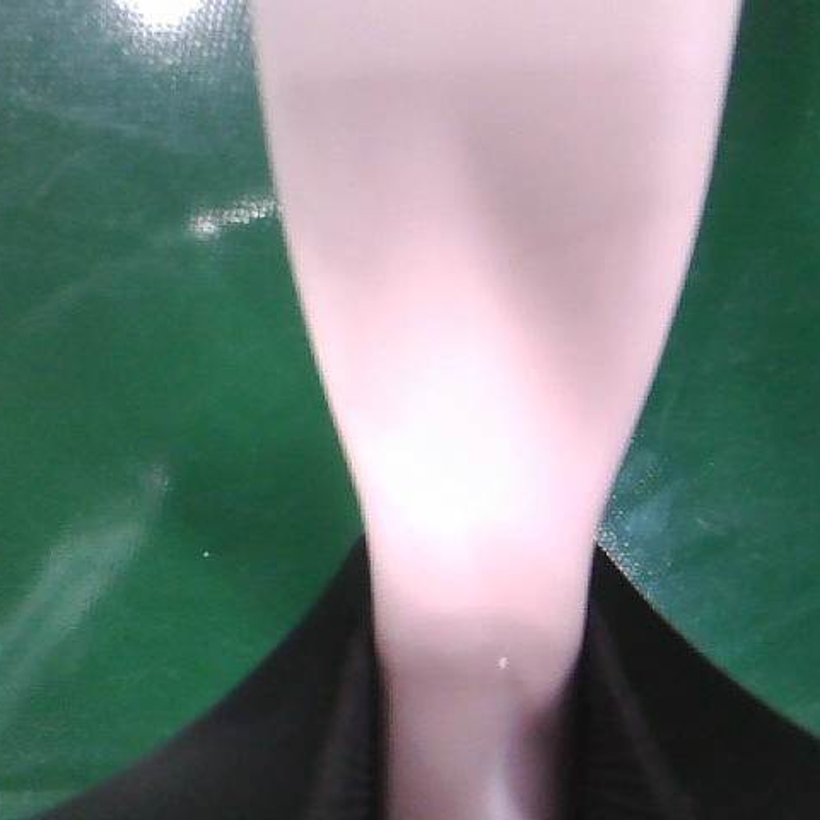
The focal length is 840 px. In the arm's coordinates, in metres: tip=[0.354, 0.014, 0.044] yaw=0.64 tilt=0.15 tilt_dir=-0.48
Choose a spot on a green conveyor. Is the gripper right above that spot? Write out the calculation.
Green conveyor: pixel (139, 511)
Spot straight below the gripper: (469, 592)
Gap right in the image ≈ -0.059 m
Gap up in the image ≈ -0.015 m, after correcting for the viewing angle (in raw pixels, the point is above the landing spot)
Image right, in the arm's axes = (cos(yaw), sin(yaw)) = (cos(0.64), sin(0.64)) = (0.802, 0.597)
Image up, in the arm's axes = (-sin(yaw), cos(yaw)) = (-0.597, 0.802)
Move = gap right × image right + gap up × image up = -0.059 × (0.802, 0.597) + (-0.015) × (-0.597, 0.802) = (-0.038, -0.047) m
Target = tip + move = (0.354, 0.014) + (-0.038, -0.047) = (0.316, -0.033) m
Length of the move = √((-0.038)² + (-0.047)²) = 0.060 m
Lined up (within 0.02 m)? 0.060 ≥ 0.02, so no
